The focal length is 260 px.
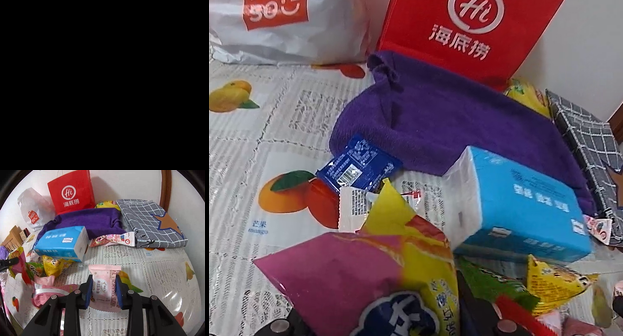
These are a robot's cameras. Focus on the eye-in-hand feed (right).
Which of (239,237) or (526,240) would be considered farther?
(526,240)

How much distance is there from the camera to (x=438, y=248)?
0.10 meters

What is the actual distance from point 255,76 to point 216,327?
30.3cm

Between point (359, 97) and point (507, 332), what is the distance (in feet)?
0.80

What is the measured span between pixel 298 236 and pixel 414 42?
328 mm

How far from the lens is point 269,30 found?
0.27 m

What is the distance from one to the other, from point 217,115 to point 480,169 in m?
0.28

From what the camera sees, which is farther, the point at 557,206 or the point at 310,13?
the point at 310,13

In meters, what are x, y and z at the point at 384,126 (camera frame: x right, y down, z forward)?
(-0.029, -0.039, 0.239)

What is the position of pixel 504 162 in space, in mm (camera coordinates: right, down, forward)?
(83, -7, 234)

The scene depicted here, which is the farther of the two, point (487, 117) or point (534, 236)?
point (487, 117)

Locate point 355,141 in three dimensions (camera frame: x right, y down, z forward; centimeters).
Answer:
(-5.4, -2.4, 23.1)

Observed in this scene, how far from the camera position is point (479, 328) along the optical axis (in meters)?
0.07

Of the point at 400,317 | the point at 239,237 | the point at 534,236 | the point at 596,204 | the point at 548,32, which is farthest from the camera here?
the point at 548,32

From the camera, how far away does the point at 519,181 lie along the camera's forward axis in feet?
0.74

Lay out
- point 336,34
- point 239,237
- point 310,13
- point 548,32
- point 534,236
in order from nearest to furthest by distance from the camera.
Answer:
1. point 239,237
2. point 534,236
3. point 310,13
4. point 336,34
5. point 548,32

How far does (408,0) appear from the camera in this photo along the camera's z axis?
320mm

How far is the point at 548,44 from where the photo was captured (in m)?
0.48

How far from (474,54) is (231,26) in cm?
36.3

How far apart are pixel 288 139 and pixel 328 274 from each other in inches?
7.87

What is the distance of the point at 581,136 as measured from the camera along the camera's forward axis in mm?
416

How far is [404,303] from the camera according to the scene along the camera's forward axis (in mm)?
76

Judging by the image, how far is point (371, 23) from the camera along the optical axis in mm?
422
